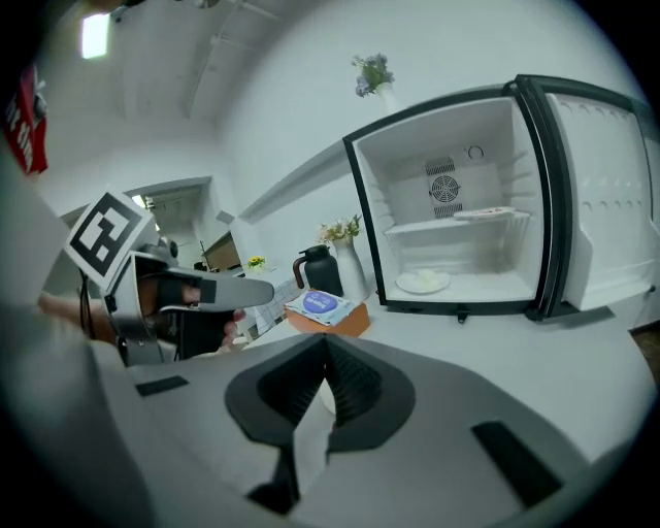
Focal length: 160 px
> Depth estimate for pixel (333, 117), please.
71.6 centimetres
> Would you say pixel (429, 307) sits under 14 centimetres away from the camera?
nope
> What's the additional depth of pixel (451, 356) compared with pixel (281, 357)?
16.1 centimetres
